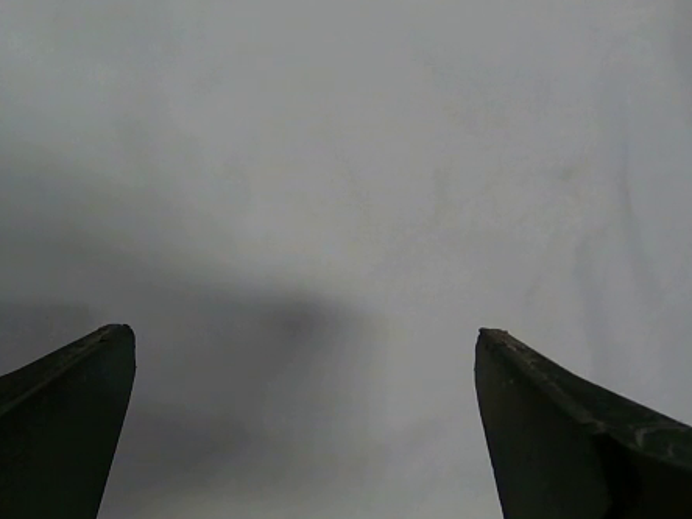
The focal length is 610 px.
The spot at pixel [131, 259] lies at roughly 18 cm from the camera.
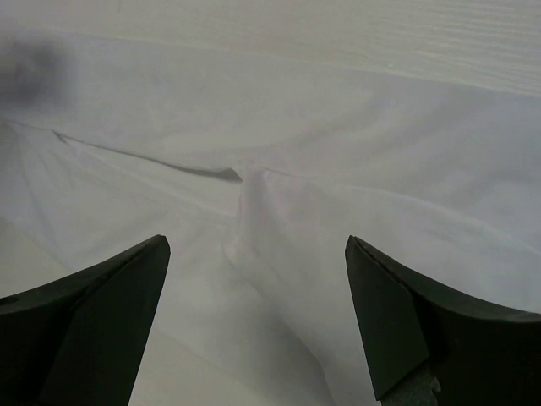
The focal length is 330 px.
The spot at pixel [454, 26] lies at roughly 20 cm from the camera.
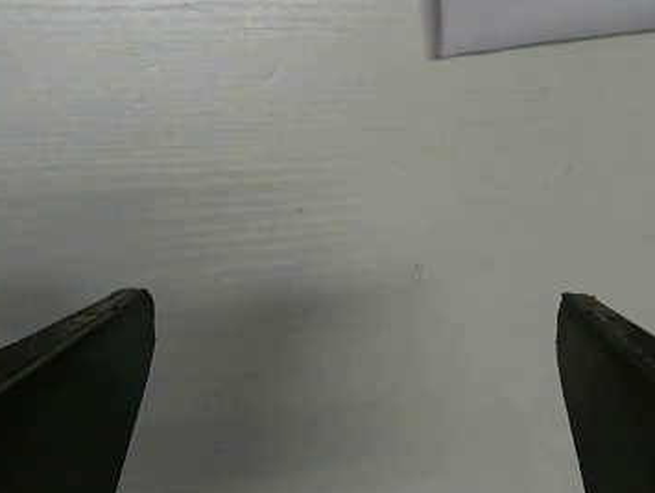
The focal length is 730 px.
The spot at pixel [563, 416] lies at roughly 29 cm from the camera.
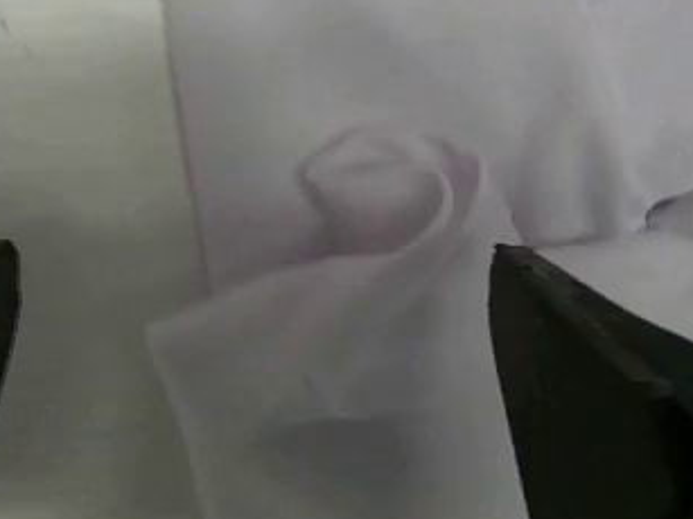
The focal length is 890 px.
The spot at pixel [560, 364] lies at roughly 12 cm from the camera.
